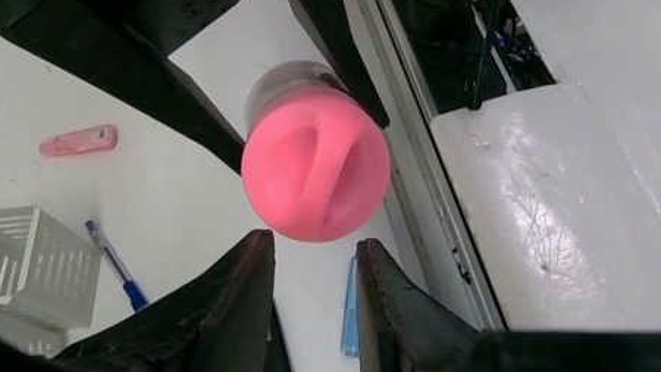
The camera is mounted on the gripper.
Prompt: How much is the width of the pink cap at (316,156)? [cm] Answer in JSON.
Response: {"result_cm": 4.3}

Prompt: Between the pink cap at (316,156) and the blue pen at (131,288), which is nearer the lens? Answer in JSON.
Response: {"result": "pink cap"}

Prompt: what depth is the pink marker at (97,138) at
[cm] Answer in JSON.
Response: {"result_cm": 60.1}

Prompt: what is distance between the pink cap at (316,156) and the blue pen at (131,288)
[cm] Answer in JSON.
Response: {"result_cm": 42.6}

